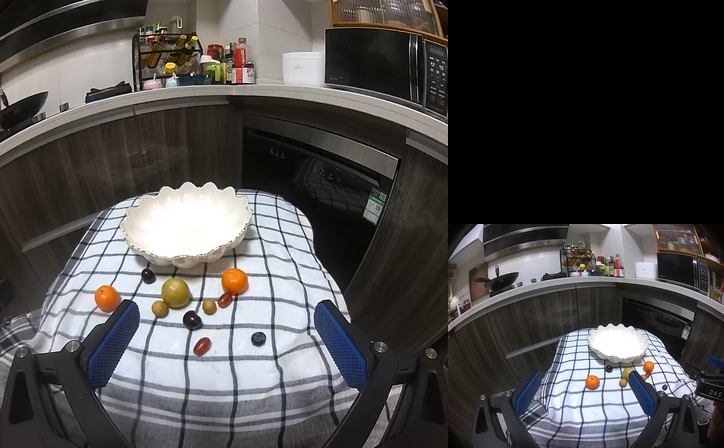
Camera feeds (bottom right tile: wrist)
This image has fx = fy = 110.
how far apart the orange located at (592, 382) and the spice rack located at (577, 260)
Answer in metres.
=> Somewhere around 1.118 m.
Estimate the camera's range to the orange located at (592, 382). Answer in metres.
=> Depth: 0.310 m.
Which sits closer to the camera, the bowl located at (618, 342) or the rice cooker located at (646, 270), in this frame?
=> The bowl is closest.
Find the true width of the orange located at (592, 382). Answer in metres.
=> Looks like 0.046 m.
